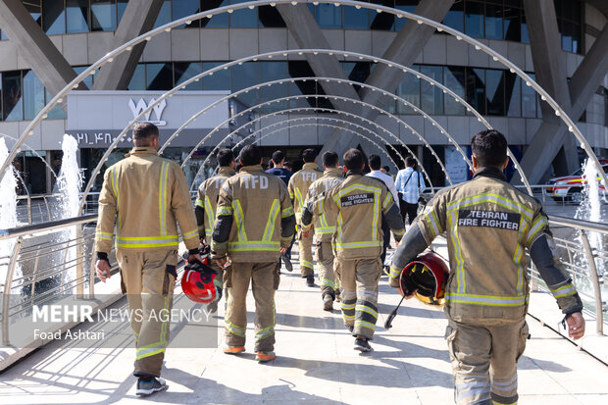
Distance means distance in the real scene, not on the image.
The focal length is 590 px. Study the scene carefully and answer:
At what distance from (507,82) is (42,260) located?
27.6 m

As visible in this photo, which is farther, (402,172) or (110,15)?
(110,15)

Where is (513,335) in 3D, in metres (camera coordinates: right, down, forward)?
(1.21, 0.77, 3.42)

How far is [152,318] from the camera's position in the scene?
4793 millimetres

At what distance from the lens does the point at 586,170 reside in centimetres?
2678

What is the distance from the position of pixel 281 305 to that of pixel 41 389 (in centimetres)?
381

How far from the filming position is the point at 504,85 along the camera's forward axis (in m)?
33.4

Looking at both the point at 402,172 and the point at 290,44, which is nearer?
the point at 402,172

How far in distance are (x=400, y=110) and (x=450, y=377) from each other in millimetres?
27270

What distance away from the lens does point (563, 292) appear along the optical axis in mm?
3299

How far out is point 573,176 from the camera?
87.7 feet

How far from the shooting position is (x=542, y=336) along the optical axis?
6.39 metres

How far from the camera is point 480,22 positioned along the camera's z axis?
3284 cm

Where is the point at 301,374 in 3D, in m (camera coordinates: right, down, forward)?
(-0.02, 1.52, 5.26)

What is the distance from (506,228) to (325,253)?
482cm

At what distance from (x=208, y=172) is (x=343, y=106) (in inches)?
259

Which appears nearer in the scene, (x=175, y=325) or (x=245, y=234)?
(x=245, y=234)

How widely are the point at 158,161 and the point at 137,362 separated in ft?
5.35

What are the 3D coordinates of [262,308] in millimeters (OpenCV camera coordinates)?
(-400, 1017, 5699)

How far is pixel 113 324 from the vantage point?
278 inches

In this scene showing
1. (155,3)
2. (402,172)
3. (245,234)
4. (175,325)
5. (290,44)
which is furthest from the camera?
(290,44)

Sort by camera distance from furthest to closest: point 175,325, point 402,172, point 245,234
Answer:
point 402,172 > point 175,325 > point 245,234

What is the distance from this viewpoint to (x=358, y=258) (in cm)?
620
